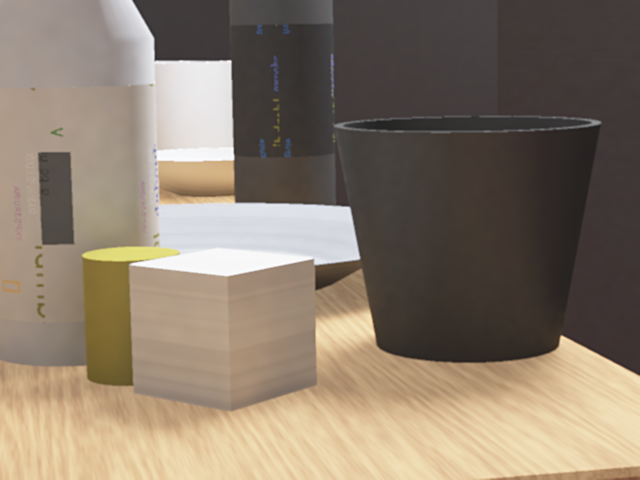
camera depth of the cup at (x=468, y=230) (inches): 18.8
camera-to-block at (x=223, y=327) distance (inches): 17.0
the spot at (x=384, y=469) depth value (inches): 14.7
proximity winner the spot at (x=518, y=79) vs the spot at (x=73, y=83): spot at (x=73, y=83)
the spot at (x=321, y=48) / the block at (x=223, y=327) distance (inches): 17.4
